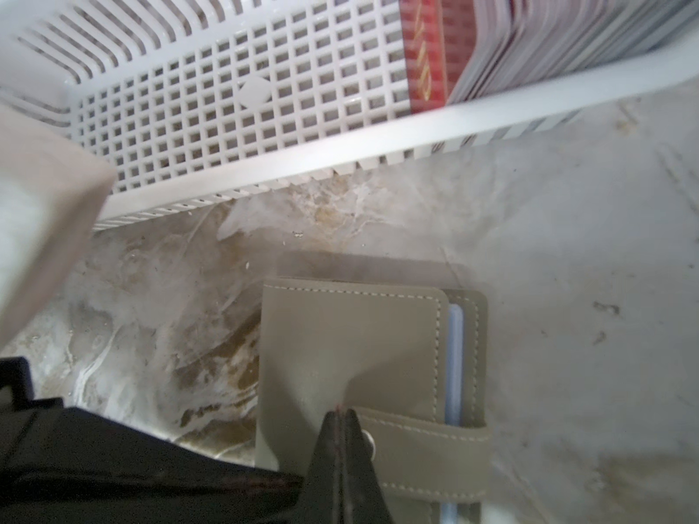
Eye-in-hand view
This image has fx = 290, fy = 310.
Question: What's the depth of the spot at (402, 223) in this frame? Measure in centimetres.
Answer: 12 cm

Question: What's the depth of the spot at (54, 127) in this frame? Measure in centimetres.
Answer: 16 cm

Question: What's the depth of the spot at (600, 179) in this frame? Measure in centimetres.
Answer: 10 cm

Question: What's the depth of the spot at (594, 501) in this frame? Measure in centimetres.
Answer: 10 cm

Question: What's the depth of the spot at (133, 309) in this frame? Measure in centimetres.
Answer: 15 cm

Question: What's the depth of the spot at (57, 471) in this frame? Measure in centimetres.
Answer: 7 cm

